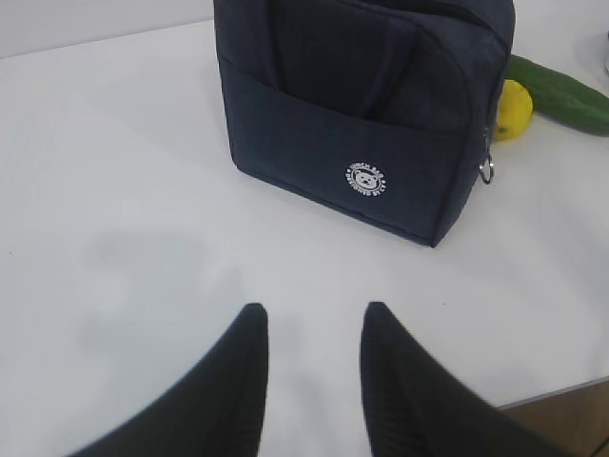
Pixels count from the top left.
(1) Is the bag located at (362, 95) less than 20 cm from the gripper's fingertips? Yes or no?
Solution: No
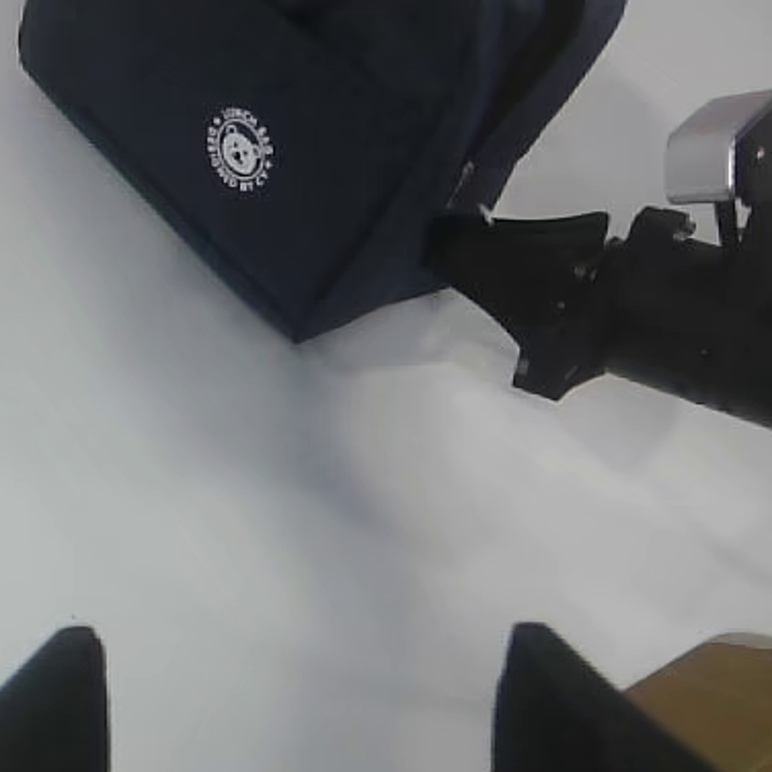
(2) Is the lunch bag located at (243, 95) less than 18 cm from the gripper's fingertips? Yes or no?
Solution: No
